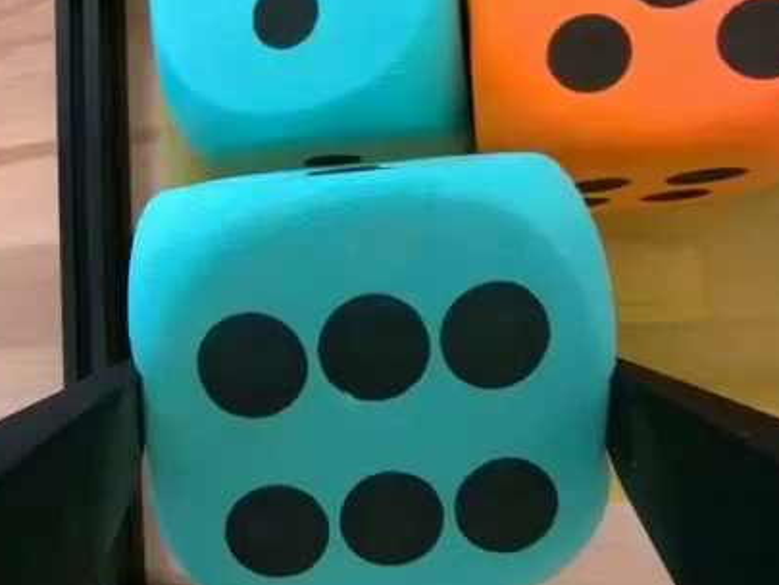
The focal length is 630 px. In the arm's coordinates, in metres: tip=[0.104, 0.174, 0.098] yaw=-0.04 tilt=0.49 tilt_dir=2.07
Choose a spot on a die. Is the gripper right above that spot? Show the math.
Die: at (376, 337)
Where the gripper would land: (376, 381)
Error right in the picture: about 0.002 m
Error up in the picture: about 0.008 m
Picture right, in the arm's axes = (cos(yaw), sin(yaw)) = (cos(-0.04), sin(-0.04)) = (0.999, -0.040)
Picture up, in the arm's axes = (-sin(yaw), cos(yaw)) = (0.040, 0.999)
Move = error right * picture right + error up * picture up = 0.002 * (0.999, -0.040) + 0.008 * (0.040, 0.999) = (0.002, 0.008) m
New position = tip + move = (0.104, 0.174) + (0.002, 0.008) = (0.106, 0.182) m
Length of the move = sqrt(0.002^2 + 0.008^2) = 0.008 m
Lined up (within 0.02 m)? 0.008 < 0.02, so yes
